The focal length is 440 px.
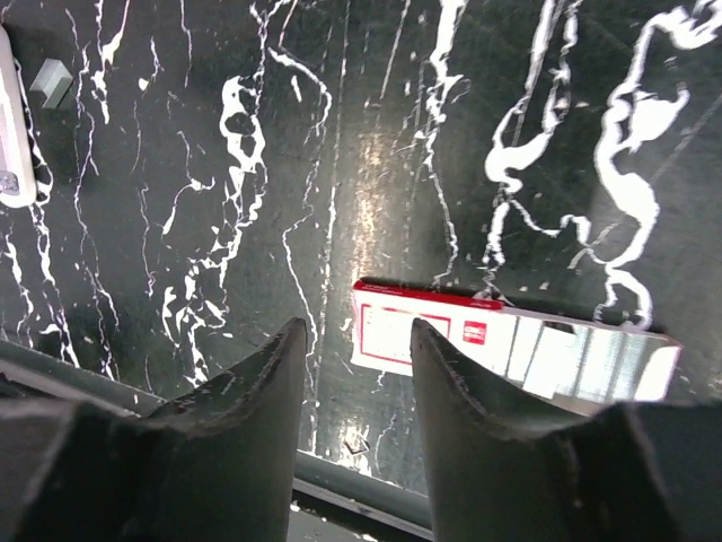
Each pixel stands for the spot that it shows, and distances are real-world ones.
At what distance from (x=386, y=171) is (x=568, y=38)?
0.08 m

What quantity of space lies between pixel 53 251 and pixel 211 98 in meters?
0.17

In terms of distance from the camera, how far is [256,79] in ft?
0.67

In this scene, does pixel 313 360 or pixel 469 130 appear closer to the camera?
pixel 469 130

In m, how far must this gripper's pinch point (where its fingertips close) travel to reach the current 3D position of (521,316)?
0.08

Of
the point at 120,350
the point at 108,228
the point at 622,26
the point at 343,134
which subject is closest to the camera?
the point at 622,26

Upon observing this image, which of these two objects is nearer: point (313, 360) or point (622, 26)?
point (622, 26)

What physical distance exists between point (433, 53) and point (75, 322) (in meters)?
0.29

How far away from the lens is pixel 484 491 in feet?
0.22

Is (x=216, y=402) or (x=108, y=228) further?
(x=108, y=228)

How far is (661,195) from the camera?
0.16 meters

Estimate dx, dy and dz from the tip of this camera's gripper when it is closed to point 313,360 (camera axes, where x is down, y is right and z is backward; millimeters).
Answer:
(27, -27, -91)

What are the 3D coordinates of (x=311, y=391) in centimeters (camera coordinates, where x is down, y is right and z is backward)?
(6.4, -3.0, -24.7)

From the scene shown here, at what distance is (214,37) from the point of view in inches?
8.14

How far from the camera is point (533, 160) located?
0.568 ft

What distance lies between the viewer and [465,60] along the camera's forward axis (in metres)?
0.17

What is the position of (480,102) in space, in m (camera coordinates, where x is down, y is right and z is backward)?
(-0.069, 0.045, -0.174)

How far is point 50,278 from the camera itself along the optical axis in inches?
11.88

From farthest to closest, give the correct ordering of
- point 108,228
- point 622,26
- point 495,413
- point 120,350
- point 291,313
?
1. point 120,350
2. point 108,228
3. point 291,313
4. point 622,26
5. point 495,413

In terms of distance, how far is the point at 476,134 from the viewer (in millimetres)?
178

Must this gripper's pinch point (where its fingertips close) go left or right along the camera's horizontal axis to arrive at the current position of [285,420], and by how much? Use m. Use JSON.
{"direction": "left", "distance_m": 0.018}

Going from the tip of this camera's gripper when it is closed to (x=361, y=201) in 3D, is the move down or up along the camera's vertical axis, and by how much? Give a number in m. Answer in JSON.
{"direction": "up", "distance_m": 0.053}

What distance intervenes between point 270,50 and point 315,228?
8.3 cm

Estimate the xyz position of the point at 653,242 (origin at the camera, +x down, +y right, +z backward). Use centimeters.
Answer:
(-1.3, 10.9, -16.6)

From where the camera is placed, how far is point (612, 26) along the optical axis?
0.498 feet

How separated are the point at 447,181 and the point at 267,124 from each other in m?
0.09

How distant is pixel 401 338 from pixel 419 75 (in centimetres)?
11.3
